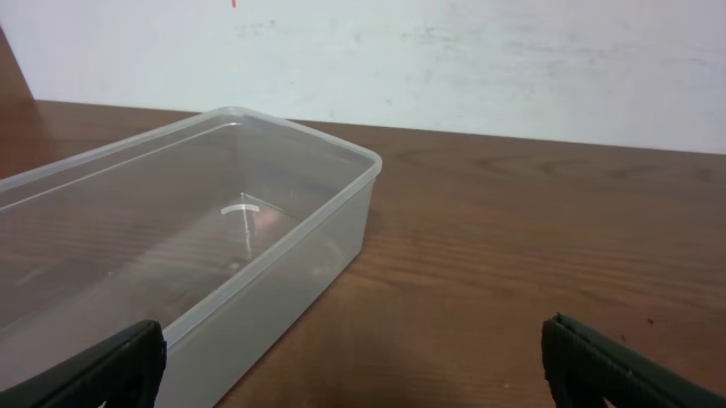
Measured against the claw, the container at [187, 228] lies left.
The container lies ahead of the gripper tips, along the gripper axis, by twenty-four centimetres.
